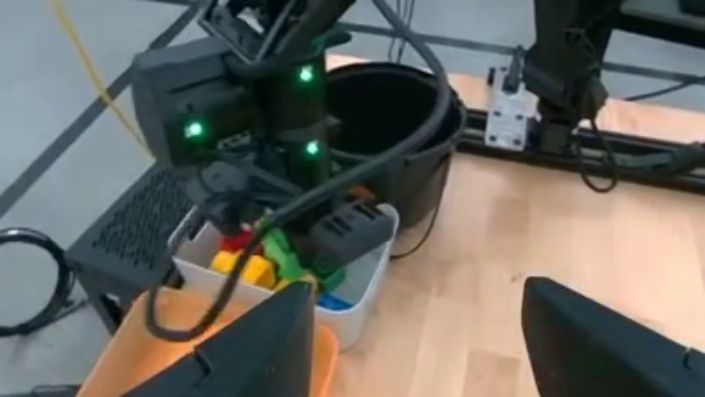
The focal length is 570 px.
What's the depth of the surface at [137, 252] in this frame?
That's 0.966 m.

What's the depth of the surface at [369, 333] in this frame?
That's 0.553 m.

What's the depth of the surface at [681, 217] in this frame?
That's 0.661 m.

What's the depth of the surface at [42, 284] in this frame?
That's 1.582 m.

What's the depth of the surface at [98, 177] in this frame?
That's 1.936 m.

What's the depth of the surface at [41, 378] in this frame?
That's 1.407 m.

